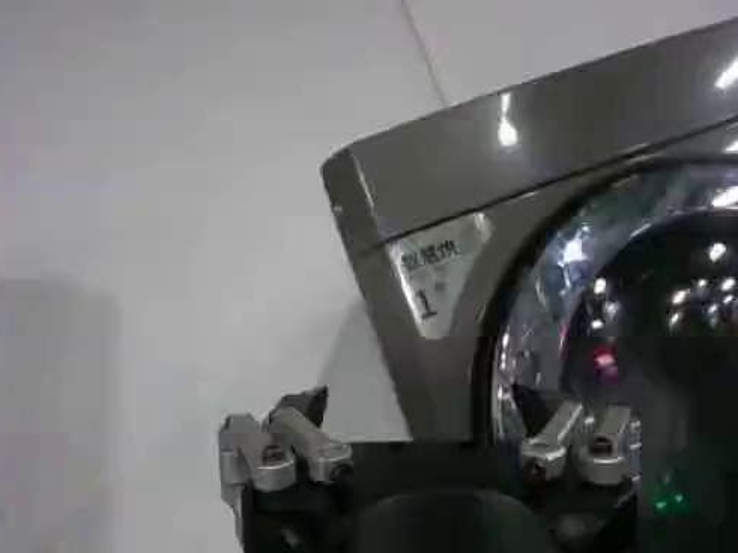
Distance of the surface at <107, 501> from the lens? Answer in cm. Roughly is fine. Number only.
131

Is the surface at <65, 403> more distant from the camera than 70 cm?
Yep.

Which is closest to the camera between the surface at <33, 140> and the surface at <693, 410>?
surface at <693, 410>

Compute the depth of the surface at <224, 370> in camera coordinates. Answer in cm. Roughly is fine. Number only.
138

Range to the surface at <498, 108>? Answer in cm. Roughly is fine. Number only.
62

